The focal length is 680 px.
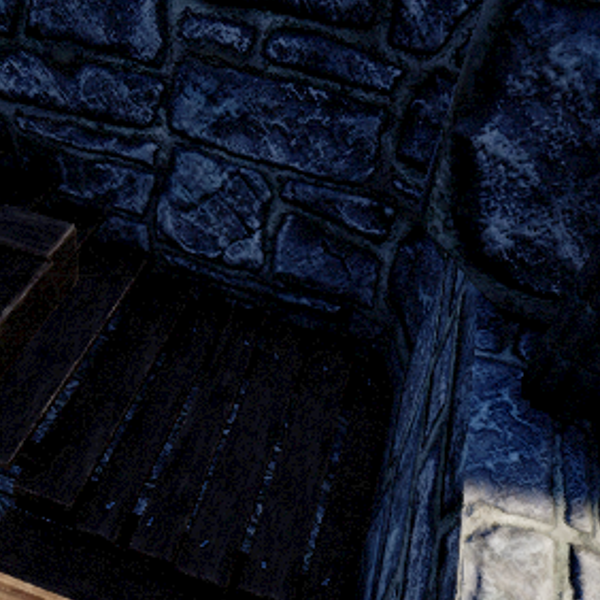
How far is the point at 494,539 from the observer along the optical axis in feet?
5.58

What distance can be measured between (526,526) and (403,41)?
2.42m

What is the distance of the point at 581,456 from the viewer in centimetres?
192

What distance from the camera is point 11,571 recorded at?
325cm

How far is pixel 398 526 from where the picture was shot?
8.82 feet

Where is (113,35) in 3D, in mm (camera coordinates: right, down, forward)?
(-1048, -1486, 3645)

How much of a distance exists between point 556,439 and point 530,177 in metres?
0.72

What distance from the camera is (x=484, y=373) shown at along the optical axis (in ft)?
6.87

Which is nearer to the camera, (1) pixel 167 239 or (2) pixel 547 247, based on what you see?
(2) pixel 547 247

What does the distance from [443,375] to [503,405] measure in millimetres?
610

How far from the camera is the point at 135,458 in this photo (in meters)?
3.71

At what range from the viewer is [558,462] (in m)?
1.90

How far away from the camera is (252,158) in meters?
3.96

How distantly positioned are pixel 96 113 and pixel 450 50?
209 cm

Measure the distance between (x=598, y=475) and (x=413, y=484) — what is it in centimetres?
84

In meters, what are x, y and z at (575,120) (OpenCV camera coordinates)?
(0.69, -0.46, 1.77)

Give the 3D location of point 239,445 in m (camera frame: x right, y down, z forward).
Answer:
(-0.36, 0.81, 3.89)

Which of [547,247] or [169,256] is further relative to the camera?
[169,256]

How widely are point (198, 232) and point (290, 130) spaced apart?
1.02 metres

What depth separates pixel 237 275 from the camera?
458 centimetres
